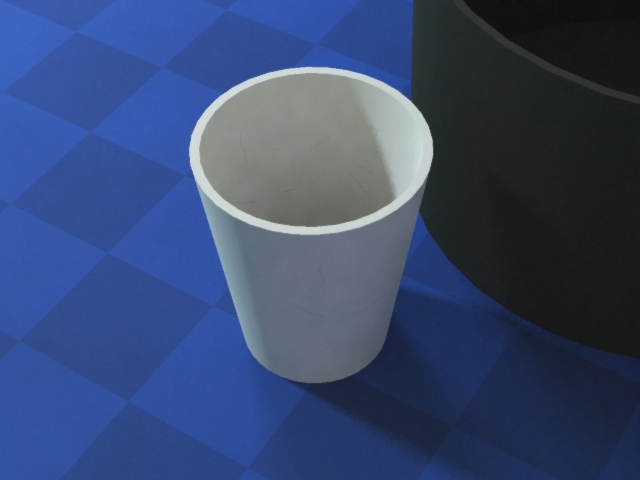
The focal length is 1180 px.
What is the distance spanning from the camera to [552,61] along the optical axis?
520 millimetres

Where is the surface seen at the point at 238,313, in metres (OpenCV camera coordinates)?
(-0.028, 0.025, 0.403)

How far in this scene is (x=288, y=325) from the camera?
381 mm

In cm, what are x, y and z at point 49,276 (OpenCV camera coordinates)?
(-10.2, 1.4, 44.5)

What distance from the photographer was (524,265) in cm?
40.8

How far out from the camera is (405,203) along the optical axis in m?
0.346

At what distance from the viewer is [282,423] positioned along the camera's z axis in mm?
400

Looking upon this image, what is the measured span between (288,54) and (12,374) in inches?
7.84

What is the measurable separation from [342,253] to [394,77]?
7.50 inches

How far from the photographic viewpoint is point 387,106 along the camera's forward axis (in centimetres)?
38.2

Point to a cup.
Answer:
(312,178)

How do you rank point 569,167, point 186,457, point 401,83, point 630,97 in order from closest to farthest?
1. point 630,97
2. point 569,167
3. point 186,457
4. point 401,83

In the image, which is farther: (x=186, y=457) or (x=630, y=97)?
(x=186, y=457)

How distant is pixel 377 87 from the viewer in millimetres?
381

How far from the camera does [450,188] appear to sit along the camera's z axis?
0.422 meters

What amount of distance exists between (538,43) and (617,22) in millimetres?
41
